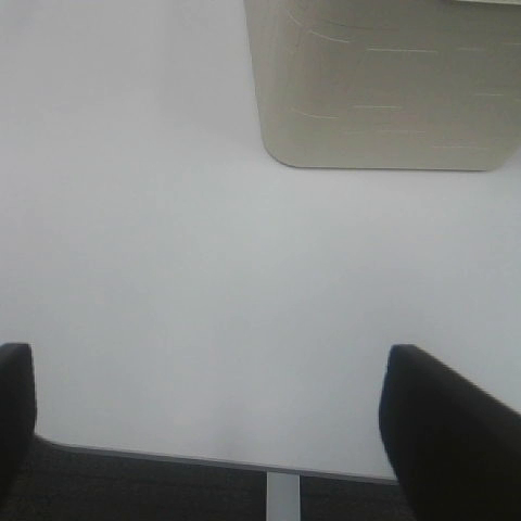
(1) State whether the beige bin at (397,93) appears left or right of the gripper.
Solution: Right.
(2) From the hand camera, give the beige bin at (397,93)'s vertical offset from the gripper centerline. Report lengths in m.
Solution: Up 0.033 m.
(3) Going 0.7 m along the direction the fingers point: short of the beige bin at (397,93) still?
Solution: No.
